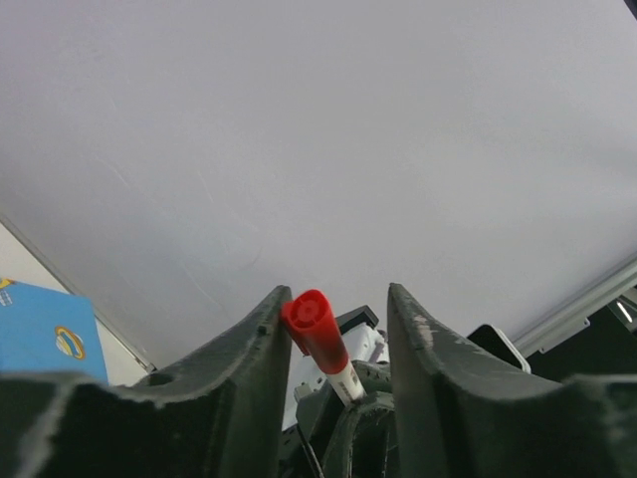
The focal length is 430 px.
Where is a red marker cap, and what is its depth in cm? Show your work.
Position in the image: (307, 313)
Edges: (298, 345), (336, 324)
Size in the image = √((336 − 298)² + (345 − 324)²) = 43 px
True size ≈ 1.2 cm
Distance = focal length × true size / size in the image = 430 × 1.2 / 43 = 12.0 cm
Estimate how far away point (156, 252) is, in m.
0.740
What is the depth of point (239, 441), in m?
0.073
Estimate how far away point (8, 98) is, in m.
0.685
